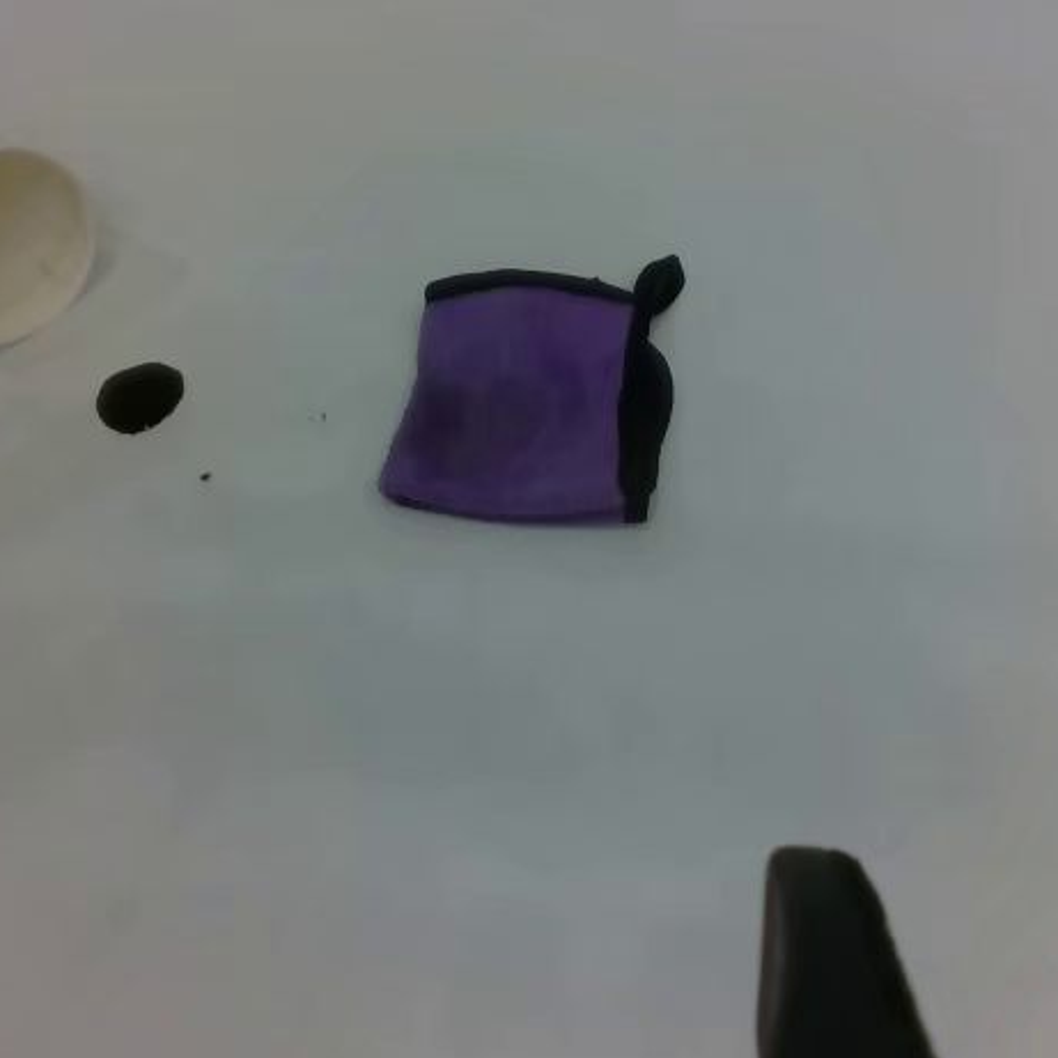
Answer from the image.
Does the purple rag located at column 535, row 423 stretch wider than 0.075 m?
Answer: Yes
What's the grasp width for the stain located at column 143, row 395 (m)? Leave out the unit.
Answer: 0.038
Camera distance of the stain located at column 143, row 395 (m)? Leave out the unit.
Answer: 0.611
